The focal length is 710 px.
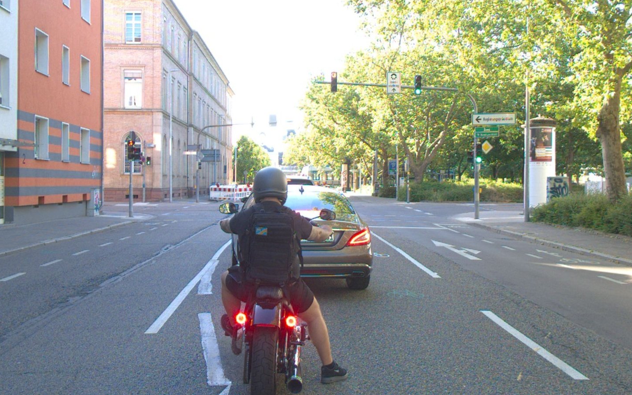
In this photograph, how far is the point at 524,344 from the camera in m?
6.92

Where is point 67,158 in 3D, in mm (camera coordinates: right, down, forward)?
(-9376, -1394, 26568)

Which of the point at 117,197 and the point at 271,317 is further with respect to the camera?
the point at 117,197

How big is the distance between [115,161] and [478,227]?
29.7 metres

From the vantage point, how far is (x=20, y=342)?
6.87 metres

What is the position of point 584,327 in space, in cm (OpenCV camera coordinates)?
(293, 134, 780)

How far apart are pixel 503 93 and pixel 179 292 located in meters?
44.1

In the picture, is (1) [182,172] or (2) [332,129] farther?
(2) [332,129]

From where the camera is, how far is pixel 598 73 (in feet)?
65.9

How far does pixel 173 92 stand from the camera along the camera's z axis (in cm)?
5341

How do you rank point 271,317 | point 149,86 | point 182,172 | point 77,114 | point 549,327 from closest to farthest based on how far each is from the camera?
1. point 271,317
2. point 549,327
3. point 77,114
4. point 149,86
5. point 182,172

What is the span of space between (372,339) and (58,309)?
13.2 ft

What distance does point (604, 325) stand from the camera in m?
7.93

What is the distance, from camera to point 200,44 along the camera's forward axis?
6403cm

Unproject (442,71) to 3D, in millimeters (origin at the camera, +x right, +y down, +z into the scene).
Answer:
(8828, -8414, 49587)

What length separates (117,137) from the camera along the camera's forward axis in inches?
1883

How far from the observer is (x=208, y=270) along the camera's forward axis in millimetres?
12315

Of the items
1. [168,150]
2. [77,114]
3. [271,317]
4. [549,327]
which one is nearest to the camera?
[271,317]

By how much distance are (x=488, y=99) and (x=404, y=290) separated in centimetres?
4186

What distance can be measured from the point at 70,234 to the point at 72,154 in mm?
7645

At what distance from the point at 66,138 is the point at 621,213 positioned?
19.2m

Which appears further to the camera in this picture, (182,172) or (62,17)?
(182,172)

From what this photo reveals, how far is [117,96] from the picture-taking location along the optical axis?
157 ft
